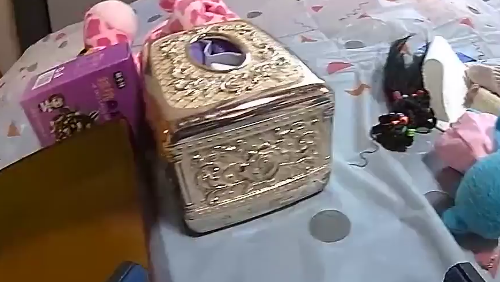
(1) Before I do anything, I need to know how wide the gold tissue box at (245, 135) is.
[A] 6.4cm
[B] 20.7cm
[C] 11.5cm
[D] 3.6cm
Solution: C
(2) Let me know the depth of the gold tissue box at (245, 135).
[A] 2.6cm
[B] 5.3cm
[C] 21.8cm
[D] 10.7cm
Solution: C
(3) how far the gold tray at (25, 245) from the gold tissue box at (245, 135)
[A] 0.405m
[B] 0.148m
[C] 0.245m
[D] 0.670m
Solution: C
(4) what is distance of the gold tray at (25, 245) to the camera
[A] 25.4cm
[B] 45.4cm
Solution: A
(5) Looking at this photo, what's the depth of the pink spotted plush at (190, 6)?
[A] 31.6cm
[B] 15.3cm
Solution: A
